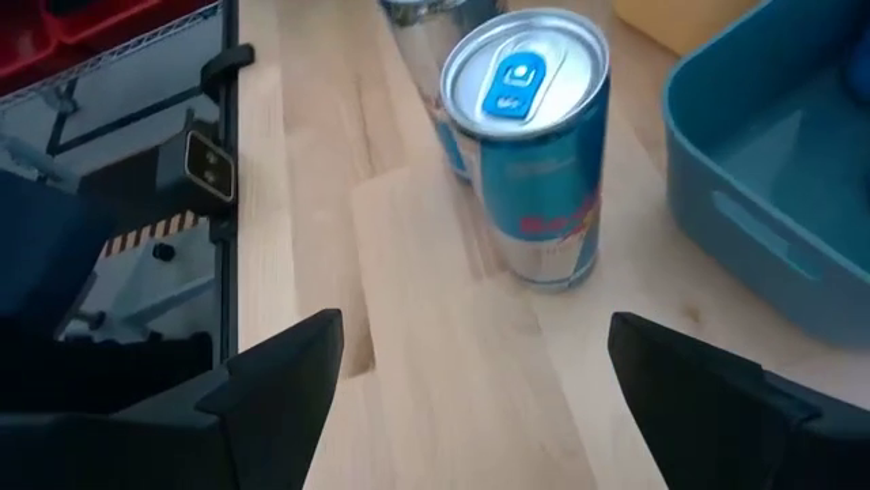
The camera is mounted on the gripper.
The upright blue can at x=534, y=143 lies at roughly 13.3 cm from the camera.
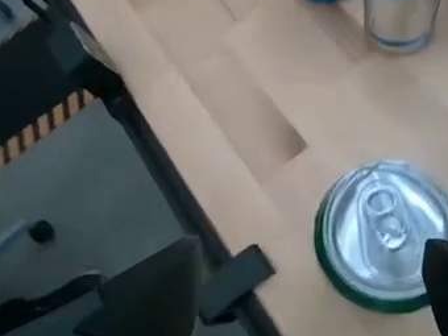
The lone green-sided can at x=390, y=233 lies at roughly 16.9 cm from the camera.
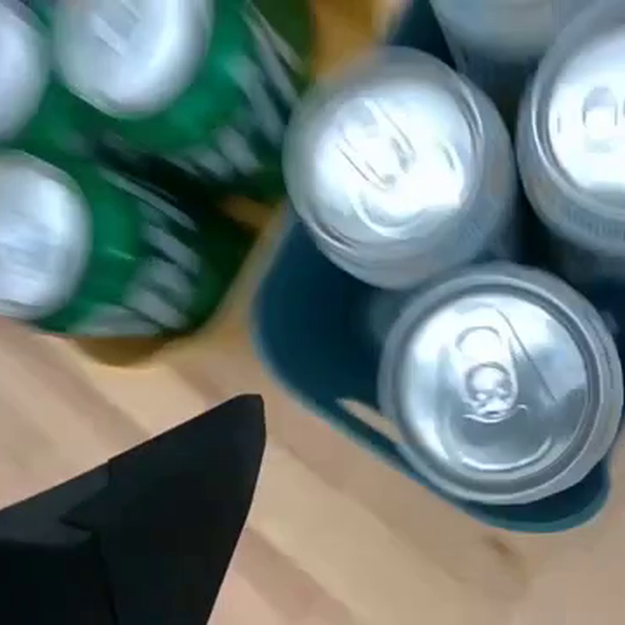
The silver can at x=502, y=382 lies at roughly 13.9 cm from the camera.
